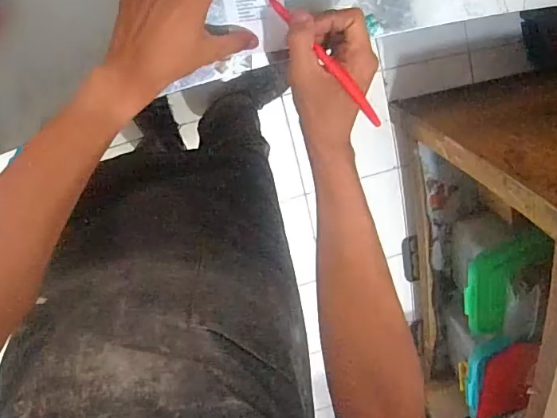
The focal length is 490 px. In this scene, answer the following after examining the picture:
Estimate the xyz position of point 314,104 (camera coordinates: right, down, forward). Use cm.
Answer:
(3.1, -8.7, 40.3)

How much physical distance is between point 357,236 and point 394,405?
5.59 inches

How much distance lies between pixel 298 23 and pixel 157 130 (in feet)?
3.011

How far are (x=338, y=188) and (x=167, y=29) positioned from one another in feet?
0.632

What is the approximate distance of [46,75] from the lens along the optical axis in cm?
42.1

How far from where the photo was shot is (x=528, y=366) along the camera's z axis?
127.8cm

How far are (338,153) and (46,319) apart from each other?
312 mm

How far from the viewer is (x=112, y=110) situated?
0.349 m

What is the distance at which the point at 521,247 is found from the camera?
115.0 cm

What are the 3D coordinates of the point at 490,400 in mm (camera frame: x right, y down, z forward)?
(683, 587, 1364)

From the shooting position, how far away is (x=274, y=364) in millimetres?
439

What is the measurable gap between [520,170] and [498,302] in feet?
1.634

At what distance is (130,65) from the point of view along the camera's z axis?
1.165 feet

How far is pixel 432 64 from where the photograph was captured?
1.369 meters

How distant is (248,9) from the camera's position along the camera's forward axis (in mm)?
427

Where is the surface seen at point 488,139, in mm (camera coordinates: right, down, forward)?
(466, -153, 1010)

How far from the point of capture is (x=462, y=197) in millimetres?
1353
